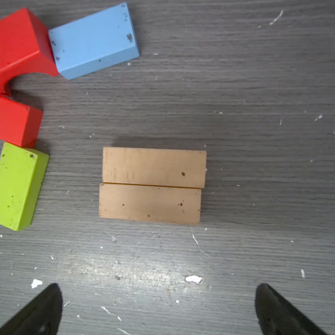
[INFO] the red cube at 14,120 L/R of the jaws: left
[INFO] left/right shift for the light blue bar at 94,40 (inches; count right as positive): -1.8
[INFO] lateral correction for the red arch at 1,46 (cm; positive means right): -10.7
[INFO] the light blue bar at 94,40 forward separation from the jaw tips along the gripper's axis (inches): 4.2
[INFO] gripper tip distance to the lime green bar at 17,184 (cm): 13.9
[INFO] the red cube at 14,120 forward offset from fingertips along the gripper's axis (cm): 9.6
